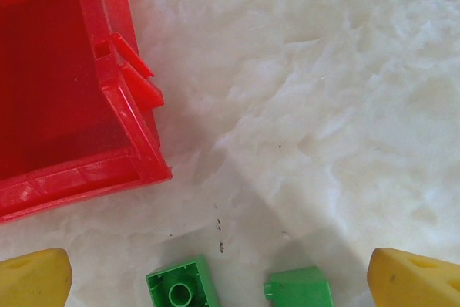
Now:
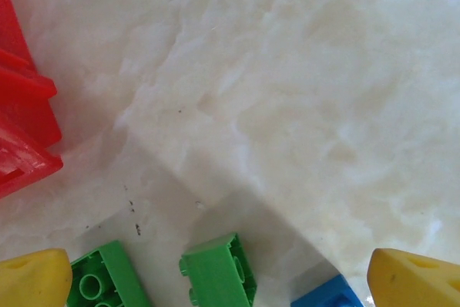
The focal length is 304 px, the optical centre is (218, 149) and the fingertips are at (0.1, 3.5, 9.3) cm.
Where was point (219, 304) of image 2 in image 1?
out of view
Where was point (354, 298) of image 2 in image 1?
out of view
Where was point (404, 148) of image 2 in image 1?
out of view
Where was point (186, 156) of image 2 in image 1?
[280, 188]
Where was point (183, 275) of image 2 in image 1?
[266, 298]
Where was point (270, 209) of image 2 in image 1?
[352, 251]
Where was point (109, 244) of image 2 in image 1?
[200, 258]
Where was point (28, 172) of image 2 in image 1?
[143, 177]
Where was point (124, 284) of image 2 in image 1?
[211, 298]
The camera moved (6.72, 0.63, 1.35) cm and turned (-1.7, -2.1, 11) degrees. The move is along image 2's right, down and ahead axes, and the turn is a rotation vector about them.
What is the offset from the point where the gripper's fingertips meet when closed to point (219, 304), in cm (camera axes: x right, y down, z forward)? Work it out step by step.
Match in image 1: out of view, so can't triangulate
Depth ≈ 13.7 cm
Right of the camera = (x − centre x) × depth ÷ focal length = (219 − 218) × 13.7 ÷ 304 = 0.0 cm
Down from the camera = (y − centre y) × depth ÷ focal length = (304 − 149) × 13.7 ÷ 304 = 7.0 cm
From the fingertips = (right, down, depth) − fingertips = (0.0, 7.0, 13.7) − (0.1, 3.5, 9.3) = (-0.1, 3.5, 4.4) cm
Between the fingers? no
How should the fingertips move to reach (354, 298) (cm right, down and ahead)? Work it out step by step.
Match in image 1: out of view, so can't triangulate
Depth ≈ 13.3 cm
Right of the camera ≈ 6.1 cm
Down from the camera ≈ 6.6 cm
From the fingertips = (right, down, depth) − fingertips = (6.1, 6.6, 13.3) − (0.1, 3.5, 9.3) = (6.0, 3.1, 4.0) cm
Between the fingers? no
